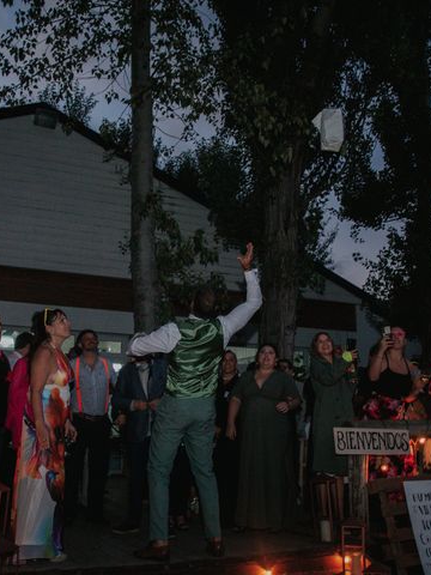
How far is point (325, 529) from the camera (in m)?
6.016
